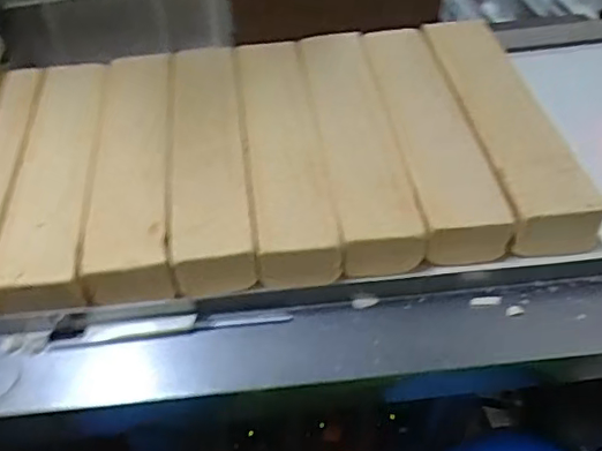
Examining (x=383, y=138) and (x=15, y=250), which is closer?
(x=15, y=250)

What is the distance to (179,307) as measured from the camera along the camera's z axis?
0.558m

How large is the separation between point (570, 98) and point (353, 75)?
321 mm

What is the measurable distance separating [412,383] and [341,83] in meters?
0.364

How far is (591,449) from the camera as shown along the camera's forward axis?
2.184 ft

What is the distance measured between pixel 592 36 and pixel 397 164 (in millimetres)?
424

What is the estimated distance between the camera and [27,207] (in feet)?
1.942

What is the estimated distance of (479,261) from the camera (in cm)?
61.8

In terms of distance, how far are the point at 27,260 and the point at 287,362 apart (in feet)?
0.777

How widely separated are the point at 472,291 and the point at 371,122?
0.708ft

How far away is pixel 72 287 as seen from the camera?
54.5 centimetres

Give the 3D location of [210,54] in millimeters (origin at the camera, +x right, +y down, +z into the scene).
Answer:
(-106, -200, 763)

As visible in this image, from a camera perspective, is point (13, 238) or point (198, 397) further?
point (13, 238)

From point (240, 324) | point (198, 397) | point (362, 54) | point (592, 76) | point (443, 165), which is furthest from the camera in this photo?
point (592, 76)

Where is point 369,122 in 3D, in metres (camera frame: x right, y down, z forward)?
(0.072, -0.108, 0.698)

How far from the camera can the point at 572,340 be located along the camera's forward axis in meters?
0.546

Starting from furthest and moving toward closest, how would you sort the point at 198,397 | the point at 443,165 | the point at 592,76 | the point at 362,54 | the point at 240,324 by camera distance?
1. the point at 592,76
2. the point at 362,54
3. the point at 443,165
4. the point at 240,324
5. the point at 198,397

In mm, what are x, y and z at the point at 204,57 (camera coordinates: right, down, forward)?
(-111, -194, 750)

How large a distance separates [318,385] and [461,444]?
0.275m

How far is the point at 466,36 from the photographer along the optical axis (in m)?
0.829

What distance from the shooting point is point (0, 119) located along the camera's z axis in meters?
0.702

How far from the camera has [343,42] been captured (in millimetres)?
793

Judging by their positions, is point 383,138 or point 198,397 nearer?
point 198,397
